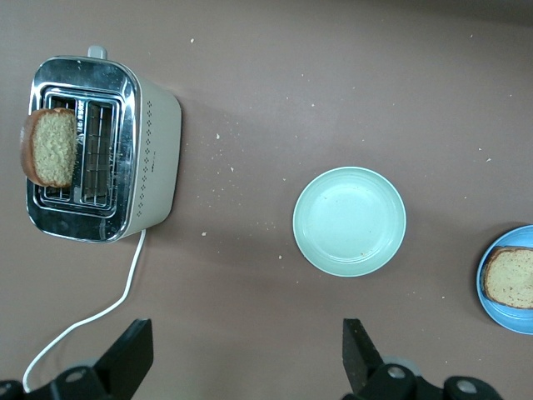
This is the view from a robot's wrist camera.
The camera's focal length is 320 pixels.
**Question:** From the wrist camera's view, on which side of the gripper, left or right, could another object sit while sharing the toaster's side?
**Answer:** Left.

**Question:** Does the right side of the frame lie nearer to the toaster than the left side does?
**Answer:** No.

